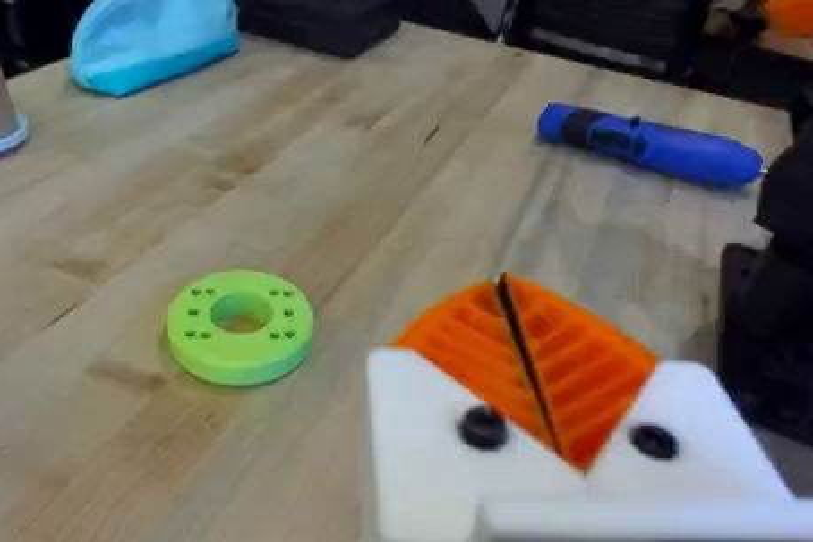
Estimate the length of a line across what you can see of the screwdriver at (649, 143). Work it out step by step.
Actual size: about 4.2 cm
Edge pixels: (645, 167), (654, 123)
Apparent size = sqrt((654 - 645)^2 + (167 - 123)^2) = 45 px
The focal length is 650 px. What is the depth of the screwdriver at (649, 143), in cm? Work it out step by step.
Depth = focal length * actual size / apparent size = 650 * 4.2 / 45 = 60.7 cm
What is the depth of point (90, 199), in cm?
51.5
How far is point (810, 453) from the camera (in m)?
0.370
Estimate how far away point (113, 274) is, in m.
0.445
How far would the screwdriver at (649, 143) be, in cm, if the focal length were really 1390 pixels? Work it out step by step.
Depth = focal length * actual size / apparent size = 1390 * 4.2 / 45 = 129.7 cm
